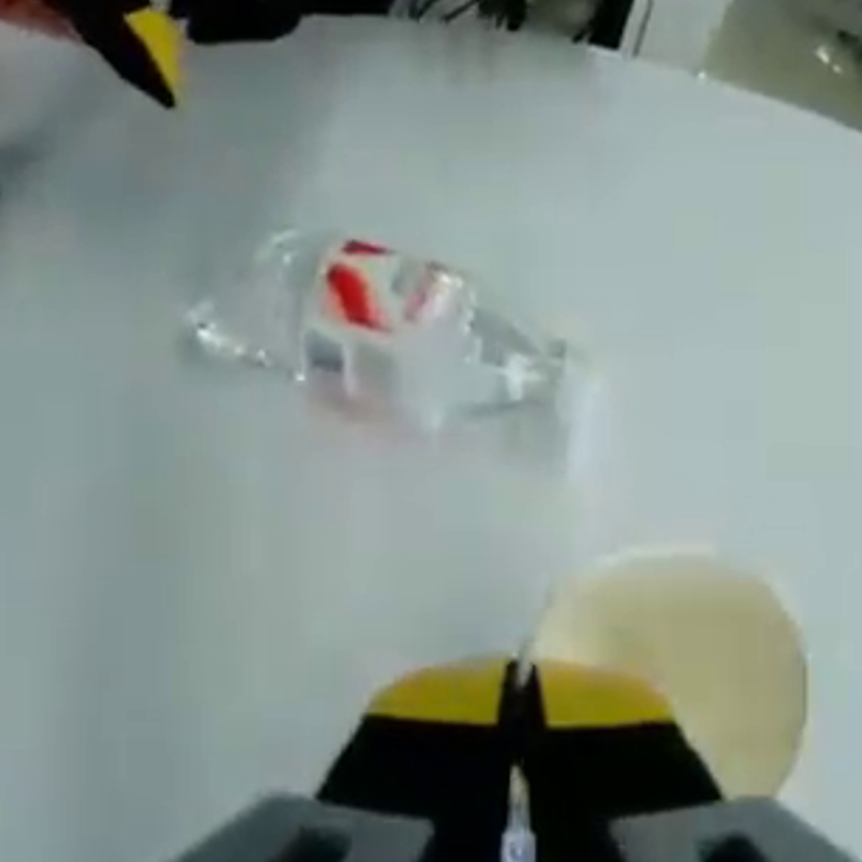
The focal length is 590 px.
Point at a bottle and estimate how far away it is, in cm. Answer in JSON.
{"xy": [390, 330], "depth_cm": 20.2}
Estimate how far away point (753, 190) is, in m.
0.393
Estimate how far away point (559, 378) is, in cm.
22.1
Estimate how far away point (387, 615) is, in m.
0.202
